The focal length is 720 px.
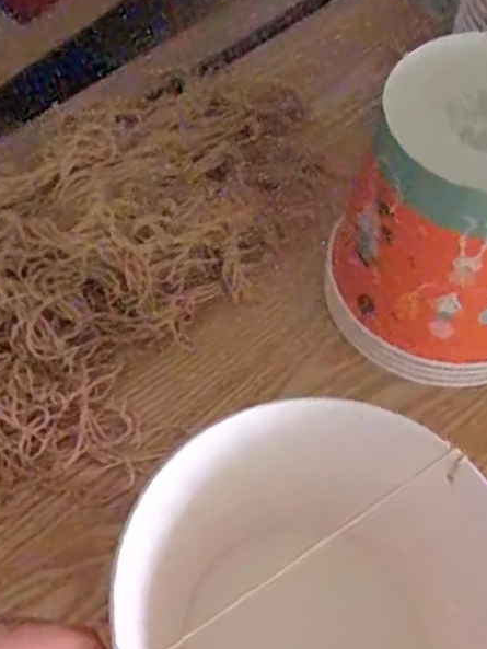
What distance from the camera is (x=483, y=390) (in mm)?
464

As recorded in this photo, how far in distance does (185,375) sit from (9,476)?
127 millimetres

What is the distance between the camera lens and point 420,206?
0.39m

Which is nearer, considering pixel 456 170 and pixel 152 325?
pixel 456 170

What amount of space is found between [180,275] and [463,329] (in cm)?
18.6

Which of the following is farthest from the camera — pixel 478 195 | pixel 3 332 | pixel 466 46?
pixel 3 332

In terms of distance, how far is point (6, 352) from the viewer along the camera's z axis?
17.89 inches

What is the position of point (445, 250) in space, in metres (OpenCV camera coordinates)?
(0.108, -0.040, 0.386)

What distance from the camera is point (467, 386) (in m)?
0.46

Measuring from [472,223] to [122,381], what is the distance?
0.769 feet

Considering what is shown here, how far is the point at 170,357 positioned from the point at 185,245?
0.248 feet

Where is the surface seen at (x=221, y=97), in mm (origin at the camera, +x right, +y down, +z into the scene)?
(-17, -179, 580)

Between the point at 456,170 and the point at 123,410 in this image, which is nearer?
the point at 456,170

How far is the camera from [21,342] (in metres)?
0.45

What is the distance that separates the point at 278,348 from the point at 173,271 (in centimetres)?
8.8

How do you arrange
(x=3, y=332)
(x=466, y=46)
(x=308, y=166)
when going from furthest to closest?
1. (x=308, y=166)
2. (x=3, y=332)
3. (x=466, y=46)

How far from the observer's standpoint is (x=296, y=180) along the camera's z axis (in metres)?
0.56

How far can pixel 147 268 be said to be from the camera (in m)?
0.48

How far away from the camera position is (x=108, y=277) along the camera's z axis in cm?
46.9

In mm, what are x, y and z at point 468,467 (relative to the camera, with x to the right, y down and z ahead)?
(95, 60, 298)

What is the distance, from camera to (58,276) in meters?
0.46

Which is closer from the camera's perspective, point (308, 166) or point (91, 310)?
point (91, 310)
